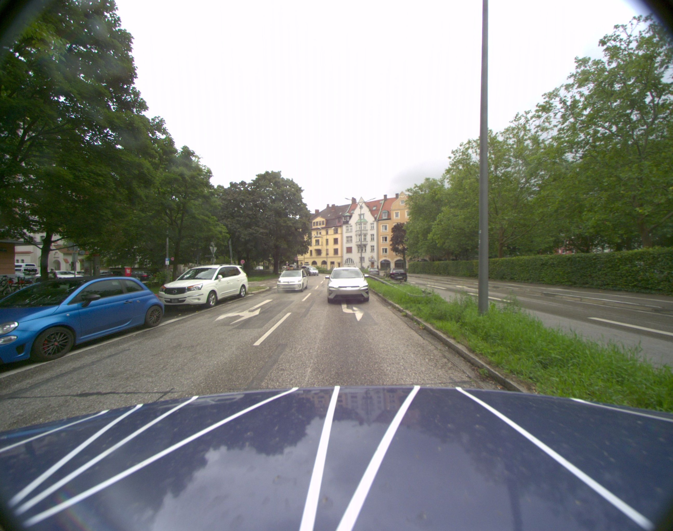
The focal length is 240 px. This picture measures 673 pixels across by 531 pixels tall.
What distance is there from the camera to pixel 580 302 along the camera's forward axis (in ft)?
32.1

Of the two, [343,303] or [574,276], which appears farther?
[574,276]

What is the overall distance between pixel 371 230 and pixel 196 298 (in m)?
69.1

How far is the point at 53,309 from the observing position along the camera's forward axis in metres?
4.57

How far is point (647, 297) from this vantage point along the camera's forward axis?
10.1 m

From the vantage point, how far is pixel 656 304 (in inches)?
337

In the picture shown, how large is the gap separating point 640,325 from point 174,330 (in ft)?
42.1

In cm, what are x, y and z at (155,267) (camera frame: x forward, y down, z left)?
(3665, -10, 2830)

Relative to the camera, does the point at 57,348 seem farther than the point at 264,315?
No

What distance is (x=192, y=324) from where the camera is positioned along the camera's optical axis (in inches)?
290

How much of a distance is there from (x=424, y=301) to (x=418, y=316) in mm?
1943

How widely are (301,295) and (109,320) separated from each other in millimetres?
9426

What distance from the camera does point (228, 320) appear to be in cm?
788

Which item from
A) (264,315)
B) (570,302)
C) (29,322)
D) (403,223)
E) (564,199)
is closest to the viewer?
(29,322)

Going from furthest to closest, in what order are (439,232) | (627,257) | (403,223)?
(403,223)
(439,232)
(627,257)

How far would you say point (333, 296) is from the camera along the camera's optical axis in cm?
950

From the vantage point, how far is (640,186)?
450 inches

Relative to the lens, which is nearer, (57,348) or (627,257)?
(57,348)

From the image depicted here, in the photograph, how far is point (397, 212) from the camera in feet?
233

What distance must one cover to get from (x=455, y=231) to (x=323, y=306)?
61.4ft

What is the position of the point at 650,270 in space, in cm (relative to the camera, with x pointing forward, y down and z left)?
(1018, 10, -1348)

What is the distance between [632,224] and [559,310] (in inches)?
419

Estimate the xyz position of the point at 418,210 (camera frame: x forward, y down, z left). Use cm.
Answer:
(3835, -936, -1308)
